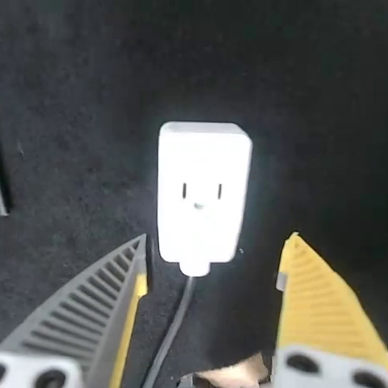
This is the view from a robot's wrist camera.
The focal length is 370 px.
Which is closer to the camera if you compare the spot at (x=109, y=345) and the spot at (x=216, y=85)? The spot at (x=109, y=345)
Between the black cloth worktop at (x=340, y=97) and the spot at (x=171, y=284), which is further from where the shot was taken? The spot at (x=171, y=284)
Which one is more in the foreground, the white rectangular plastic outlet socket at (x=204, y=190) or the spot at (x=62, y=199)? The white rectangular plastic outlet socket at (x=204, y=190)
